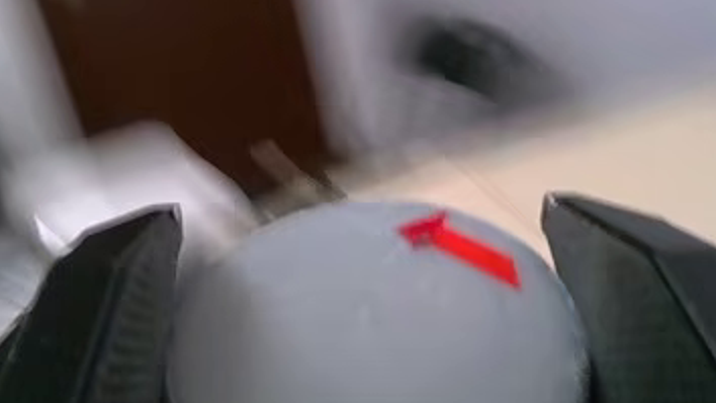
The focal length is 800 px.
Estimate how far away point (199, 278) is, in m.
0.10
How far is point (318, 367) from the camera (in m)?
0.08
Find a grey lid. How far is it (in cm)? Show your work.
Pixel: (377, 401)
Edge pixels: (168, 385), (585, 385)
Span in pixels = 585 - 168 = 417 px
Actual span ≈ 4.3 cm
Depth = focal length * actual span / span in pixels = 800 * 4.3 / 417 = 8.2 cm
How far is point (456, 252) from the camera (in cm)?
9.3
